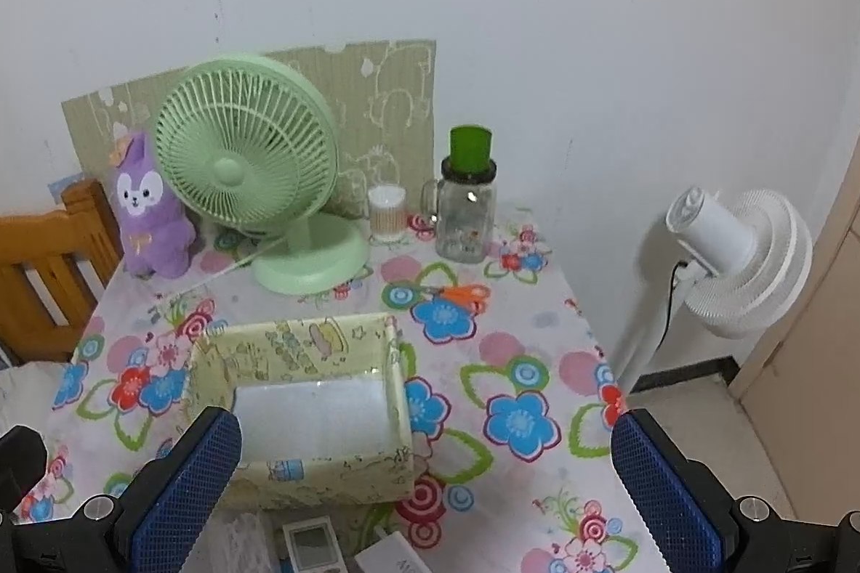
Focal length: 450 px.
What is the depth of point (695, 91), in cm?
63.7
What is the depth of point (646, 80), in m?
0.622
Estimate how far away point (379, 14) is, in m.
0.521
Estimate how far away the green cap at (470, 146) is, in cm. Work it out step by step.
Physical size ~ 6.2 cm
Edge pixels: (469, 174), (471, 125)
Size in the image = sqrt((471 - 469)**2 + (174 - 125)**2) = 49 px
Distance from the camera = focal length * physical size / size in the image = 450 * 6.2 / 49 = 56.9 cm
